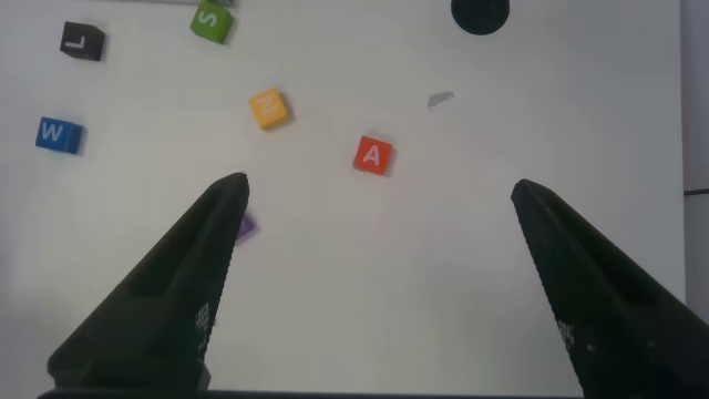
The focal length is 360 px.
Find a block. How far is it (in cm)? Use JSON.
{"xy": [82, 37], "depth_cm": 34.0}
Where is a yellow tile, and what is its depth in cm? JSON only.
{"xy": [267, 101], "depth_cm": 33.7}
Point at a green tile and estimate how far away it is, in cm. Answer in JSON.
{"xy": [211, 27], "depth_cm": 34.0}
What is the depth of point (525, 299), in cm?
34.5
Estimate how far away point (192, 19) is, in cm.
35.7
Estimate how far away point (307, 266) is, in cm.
34.7
